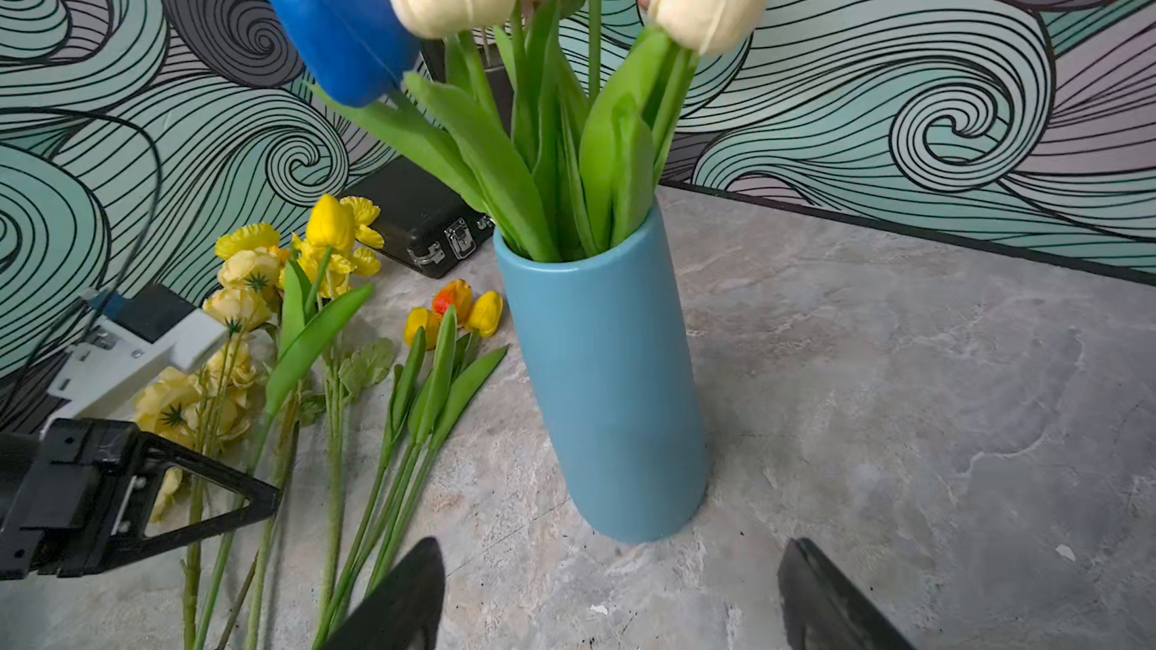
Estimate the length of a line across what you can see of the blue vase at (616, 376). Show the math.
Physical size ≈ 8.3 cm
Endpoints: (534, 394), (690, 361)
Size in the image = √((690 - 534)² + (394 - 361)²) = 159 px
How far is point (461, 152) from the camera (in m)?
0.157
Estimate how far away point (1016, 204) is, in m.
0.442
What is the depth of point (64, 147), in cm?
45.3
